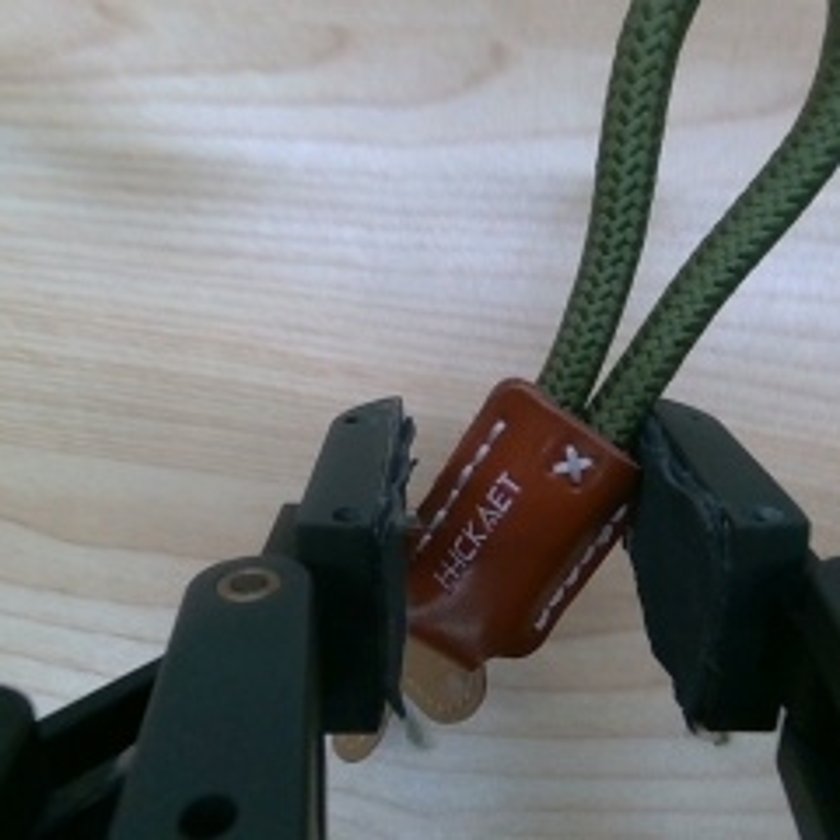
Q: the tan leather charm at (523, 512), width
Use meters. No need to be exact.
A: 0.02 m
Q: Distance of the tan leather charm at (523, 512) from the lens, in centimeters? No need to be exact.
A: 9 cm
